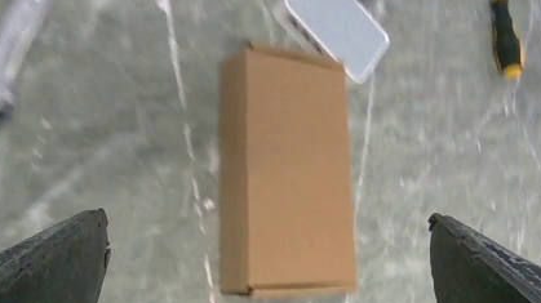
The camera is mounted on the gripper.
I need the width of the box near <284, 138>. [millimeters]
The box near <284, 138> measures 100 mm across.

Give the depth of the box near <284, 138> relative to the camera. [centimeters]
From where the picture was taken, the box near <284, 138> is about 41.1 cm away.

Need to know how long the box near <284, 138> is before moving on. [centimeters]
At full length, the box near <284, 138> measures close to 18.2 cm.

